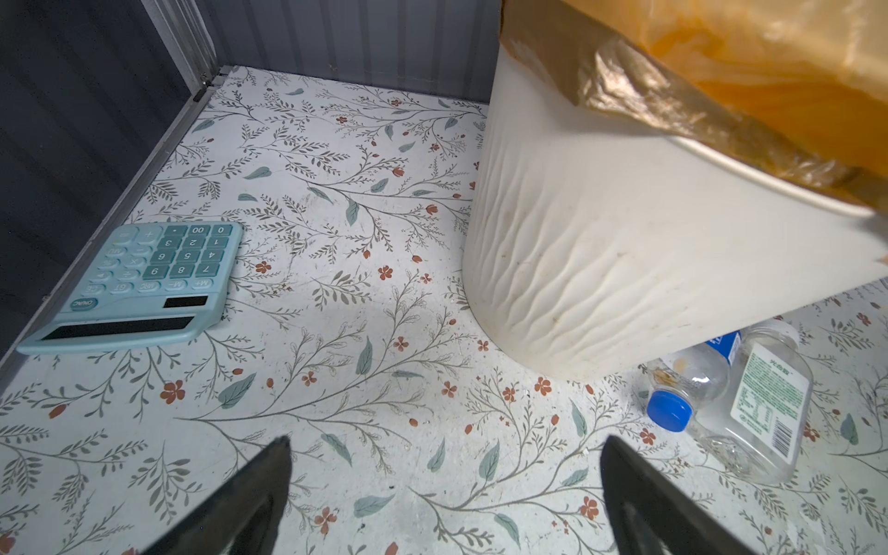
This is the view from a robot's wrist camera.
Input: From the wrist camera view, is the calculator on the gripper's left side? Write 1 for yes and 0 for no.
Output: 1
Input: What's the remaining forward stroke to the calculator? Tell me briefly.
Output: The calculator: 0.182 meters.
